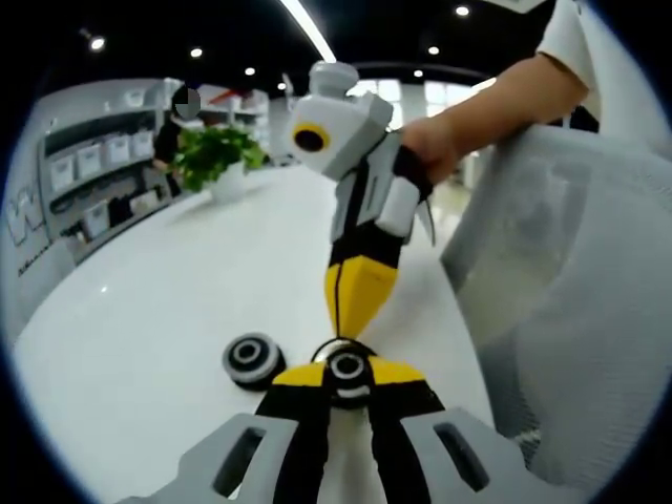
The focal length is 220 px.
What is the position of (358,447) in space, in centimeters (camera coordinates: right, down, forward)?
(0.9, 10.4, 9.0)

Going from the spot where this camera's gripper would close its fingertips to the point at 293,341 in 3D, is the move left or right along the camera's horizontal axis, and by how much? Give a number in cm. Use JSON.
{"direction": "left", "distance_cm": 4.2}

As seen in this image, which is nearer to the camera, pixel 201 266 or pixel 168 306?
pixel 168 306

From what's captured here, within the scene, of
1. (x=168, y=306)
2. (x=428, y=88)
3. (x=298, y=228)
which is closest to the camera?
(x=168, y=306)

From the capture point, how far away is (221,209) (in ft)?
1.982

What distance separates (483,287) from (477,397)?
0.128m

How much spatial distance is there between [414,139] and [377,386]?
175 millimetres

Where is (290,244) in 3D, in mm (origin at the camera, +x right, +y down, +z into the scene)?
(-78, -22, 325)

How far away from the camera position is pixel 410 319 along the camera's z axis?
0.177 meters

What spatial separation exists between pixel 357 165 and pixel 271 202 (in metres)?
0.475

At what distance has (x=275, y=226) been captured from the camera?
15.92 inches

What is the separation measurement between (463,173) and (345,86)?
4.354 m

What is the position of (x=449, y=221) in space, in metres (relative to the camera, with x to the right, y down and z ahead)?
(1.287, -0.452, 2.445)

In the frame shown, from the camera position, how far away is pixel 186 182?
0.614 m

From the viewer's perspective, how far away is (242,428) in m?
0.048

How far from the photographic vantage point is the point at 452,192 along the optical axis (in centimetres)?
363.9

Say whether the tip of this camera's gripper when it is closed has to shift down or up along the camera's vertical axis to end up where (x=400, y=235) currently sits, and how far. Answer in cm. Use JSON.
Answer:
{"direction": "up", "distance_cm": 7.2}

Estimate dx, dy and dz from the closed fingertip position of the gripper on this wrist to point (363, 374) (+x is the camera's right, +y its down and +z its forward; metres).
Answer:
(0.009, 0.008, 0.000)

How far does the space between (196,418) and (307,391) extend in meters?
0.106

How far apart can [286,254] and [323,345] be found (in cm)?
18.1

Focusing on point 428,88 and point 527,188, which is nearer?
point 527,188

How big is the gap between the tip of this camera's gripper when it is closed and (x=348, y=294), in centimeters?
3.9

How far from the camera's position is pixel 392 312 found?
186 mm

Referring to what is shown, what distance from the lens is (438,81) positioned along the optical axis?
11.570ft

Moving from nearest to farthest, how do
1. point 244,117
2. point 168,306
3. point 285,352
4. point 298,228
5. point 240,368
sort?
point 240,368
point 285,352
point 168,306
point 298,228
point 244,117

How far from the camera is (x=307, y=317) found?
189 millimetres

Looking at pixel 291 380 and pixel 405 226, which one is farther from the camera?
pixel 405 226
